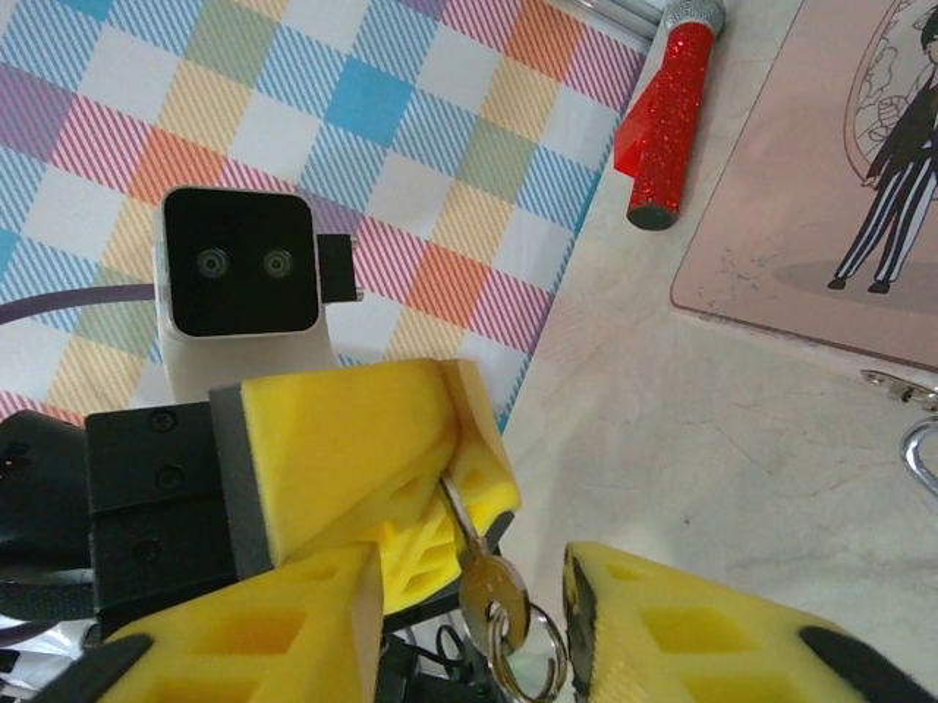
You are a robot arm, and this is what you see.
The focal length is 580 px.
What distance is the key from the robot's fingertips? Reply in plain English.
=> The distance separating the key from the fingertips is 0.9 cm.
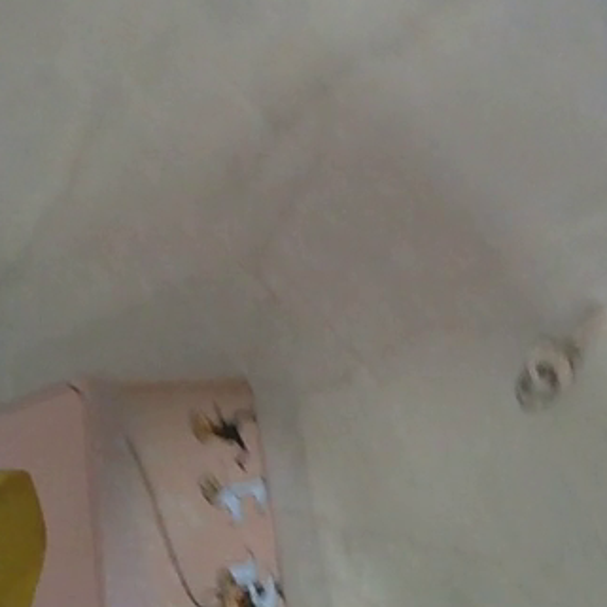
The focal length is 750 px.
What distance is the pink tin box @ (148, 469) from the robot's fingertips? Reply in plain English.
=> The distance separating the pink tin box from the fingertips is 20.9 cm.
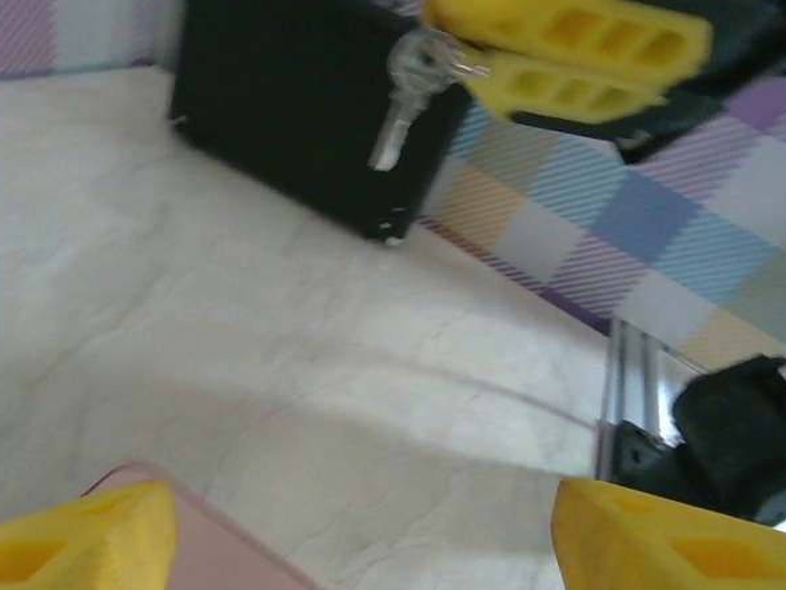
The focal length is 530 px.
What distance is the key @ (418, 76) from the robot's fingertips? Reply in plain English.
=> The distance separating the key @ (418, 76) from the fingertips is 9.4 cm.
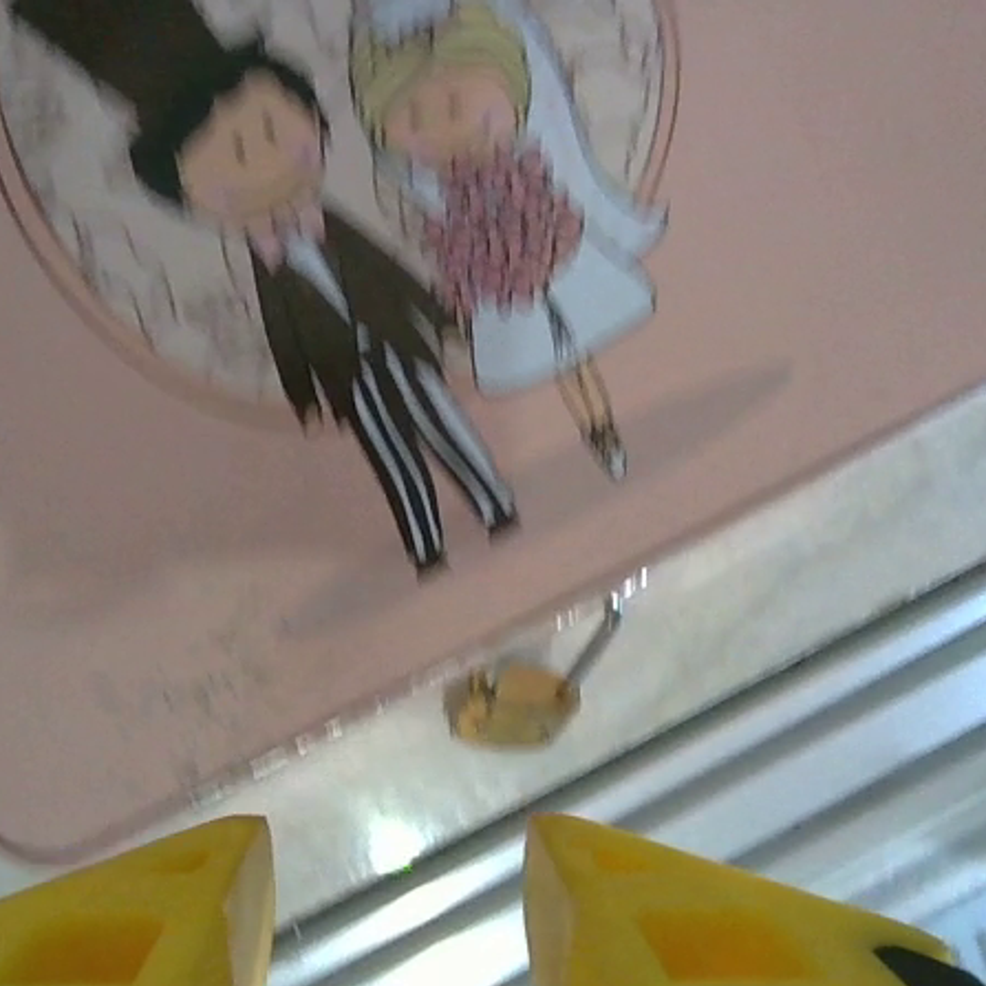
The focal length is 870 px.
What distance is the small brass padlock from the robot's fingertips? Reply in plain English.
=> The distance separating the small brass padlock from the fingertips is 14.5 cm.
